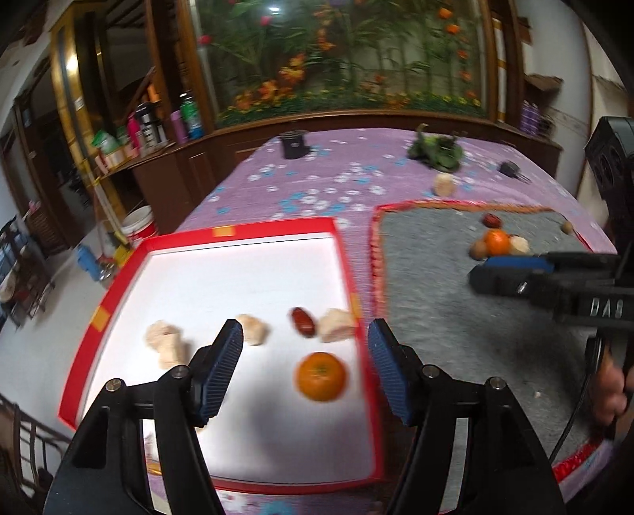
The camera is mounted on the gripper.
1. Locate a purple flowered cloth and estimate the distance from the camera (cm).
(317, 190), 40 centimeters
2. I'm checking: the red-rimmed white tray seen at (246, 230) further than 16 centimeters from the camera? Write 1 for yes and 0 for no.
1
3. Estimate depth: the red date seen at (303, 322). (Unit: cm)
18
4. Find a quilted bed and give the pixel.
not visible
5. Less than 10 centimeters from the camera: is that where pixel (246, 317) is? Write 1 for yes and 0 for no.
0
